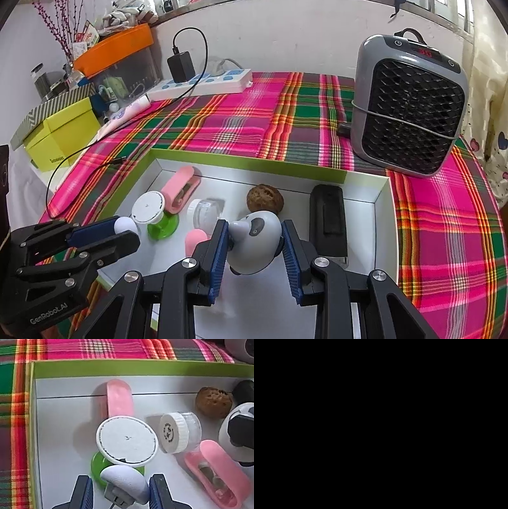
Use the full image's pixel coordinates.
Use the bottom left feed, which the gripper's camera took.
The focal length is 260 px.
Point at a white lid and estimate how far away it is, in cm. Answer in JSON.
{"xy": [177, 431], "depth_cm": 15.8}
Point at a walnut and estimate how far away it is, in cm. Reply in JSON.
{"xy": [213, 402], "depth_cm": 19.1}
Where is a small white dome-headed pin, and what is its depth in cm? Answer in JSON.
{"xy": [127, 482], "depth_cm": 11.0}
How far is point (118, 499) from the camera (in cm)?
11.9
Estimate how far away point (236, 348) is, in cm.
26.9
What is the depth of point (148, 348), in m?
0.259
